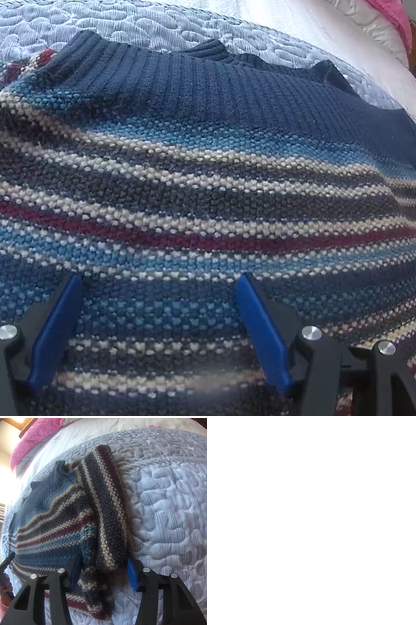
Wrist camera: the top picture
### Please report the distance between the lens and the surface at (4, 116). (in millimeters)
Roughly 111 millimeters

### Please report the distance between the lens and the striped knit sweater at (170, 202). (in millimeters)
Roughly 136 millimeters

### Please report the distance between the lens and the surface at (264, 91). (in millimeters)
Roughly 195 millimeters

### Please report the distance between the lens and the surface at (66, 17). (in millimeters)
Roughly 191 millimeters

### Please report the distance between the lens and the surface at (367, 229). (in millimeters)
Roughly 163 millimeters

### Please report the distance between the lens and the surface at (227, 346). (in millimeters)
Roughly 111 millimeters

